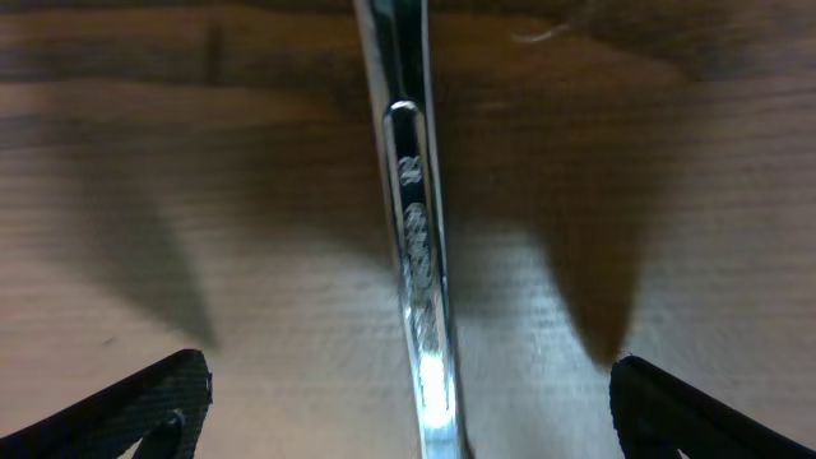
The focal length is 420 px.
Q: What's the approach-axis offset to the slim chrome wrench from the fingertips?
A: 0.5 cm
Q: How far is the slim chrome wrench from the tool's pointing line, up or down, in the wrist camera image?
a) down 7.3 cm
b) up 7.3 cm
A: b) up 7.3 cm
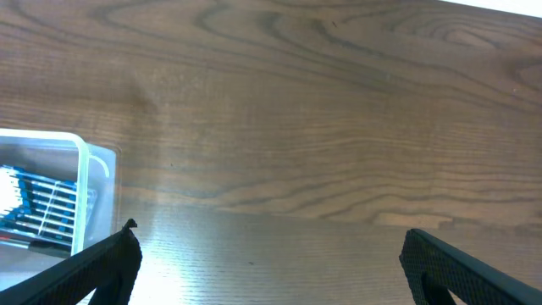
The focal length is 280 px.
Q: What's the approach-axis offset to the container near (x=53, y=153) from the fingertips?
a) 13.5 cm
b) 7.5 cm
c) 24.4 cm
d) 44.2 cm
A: c) 24.4 cm
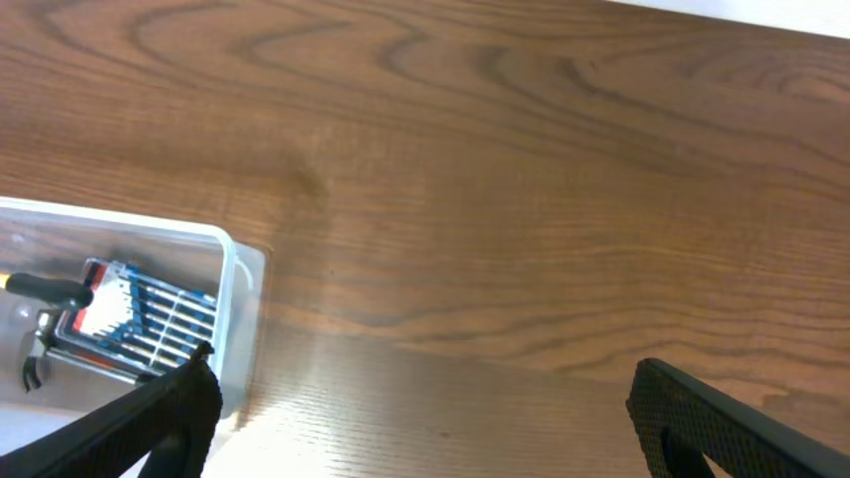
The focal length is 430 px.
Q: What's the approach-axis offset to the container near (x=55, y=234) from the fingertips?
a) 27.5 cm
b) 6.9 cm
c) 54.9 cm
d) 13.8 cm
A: a) 27.5 cm
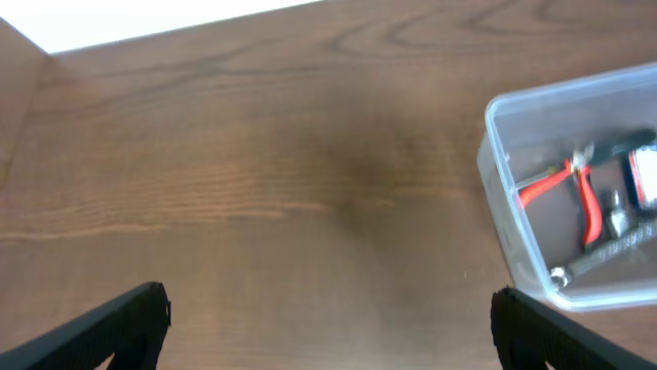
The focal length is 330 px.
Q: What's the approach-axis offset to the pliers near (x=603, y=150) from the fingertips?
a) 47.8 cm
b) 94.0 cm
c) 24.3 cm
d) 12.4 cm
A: c) 24.3 cm
